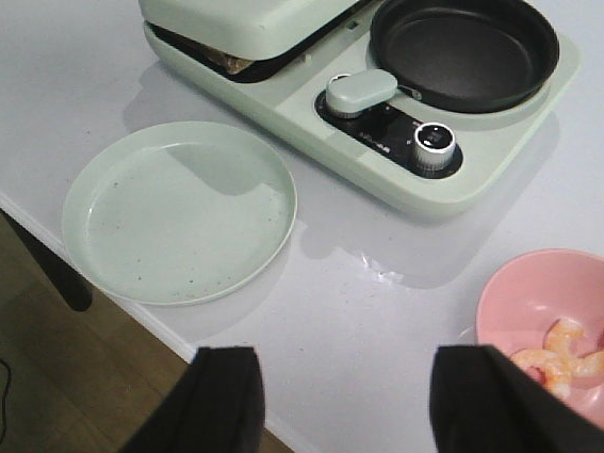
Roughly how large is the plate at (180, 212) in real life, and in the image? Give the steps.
True size ≈ 18.6 cm
Opposite edges: (63, 213), (295, 213)
Size in pixels = 295 - 63 = 232 px
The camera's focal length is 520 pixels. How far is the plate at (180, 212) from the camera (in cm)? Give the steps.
Distance = focal length · true size / size in pixels = 520 · 18.6 / 232 = 41.7 cm
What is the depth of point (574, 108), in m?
0.536
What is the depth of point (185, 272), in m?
0.411
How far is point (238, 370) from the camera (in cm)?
10.6
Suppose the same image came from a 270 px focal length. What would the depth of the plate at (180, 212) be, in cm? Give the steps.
Distance = focal length · true size / size in pixels = 270 · 18.6 / 232 = 21.6 cm
